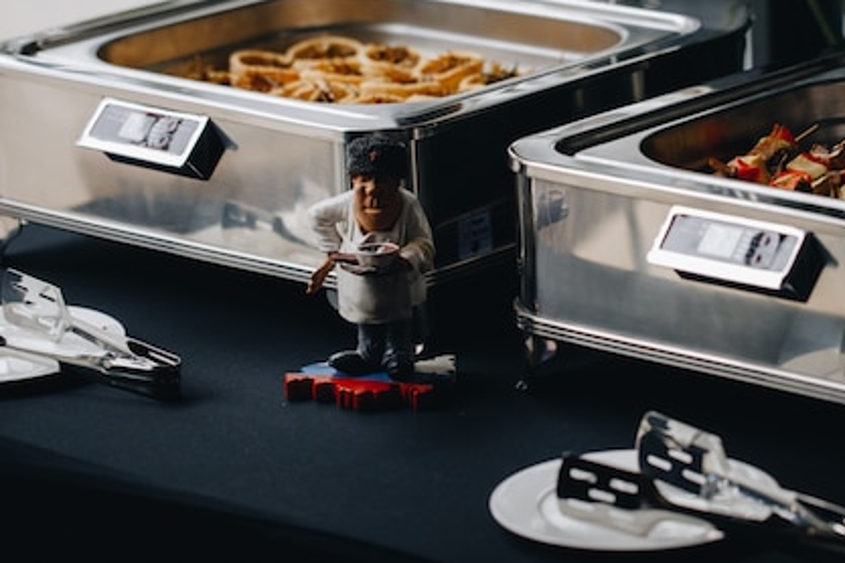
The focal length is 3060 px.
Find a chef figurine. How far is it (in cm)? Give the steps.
Location: (375, 286)
Edges: (369, 136), (381, 369)
Apparent size = √((381 - 369)² + (369 - 136)²) = 233 px
True size ≈ 15.7 cm
Depth = focal length · true size / apparent size = 3060 · 15.7 / 233 = 206.2 cm
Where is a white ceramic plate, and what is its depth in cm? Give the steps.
Location: (570, 531)
Edges: (489, 497), (722, 535)
Apparent size = √((722 - 489)² + (535 - 497)²) = 236 px
True size ≈ 14.4 cm
Depth = focal length · true size / apparent size = 3060 · 14.4 / 236 = 186.7 cm
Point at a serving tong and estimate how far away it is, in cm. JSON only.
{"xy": [710, 493], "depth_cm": 185.8}
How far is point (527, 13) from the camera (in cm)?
246.1
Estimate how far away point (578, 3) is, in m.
2.45
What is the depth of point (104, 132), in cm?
220.2
